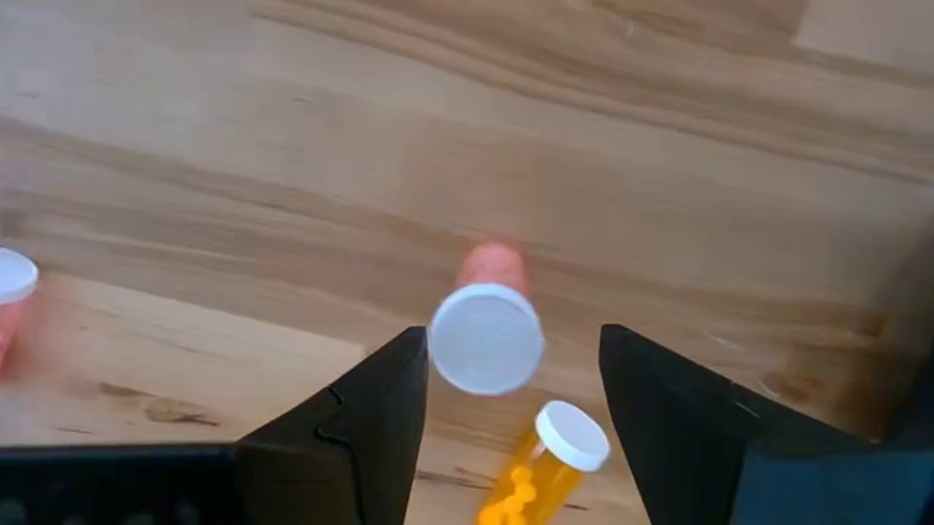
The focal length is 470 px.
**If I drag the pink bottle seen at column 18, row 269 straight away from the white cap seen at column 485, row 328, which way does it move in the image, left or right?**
Left.

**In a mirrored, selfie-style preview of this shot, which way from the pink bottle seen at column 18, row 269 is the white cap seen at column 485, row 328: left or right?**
Left.

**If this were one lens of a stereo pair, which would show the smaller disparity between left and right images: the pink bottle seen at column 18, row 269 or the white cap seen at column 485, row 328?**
The pink bottle.

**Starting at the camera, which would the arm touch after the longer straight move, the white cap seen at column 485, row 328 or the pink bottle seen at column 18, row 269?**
The pink bottle.

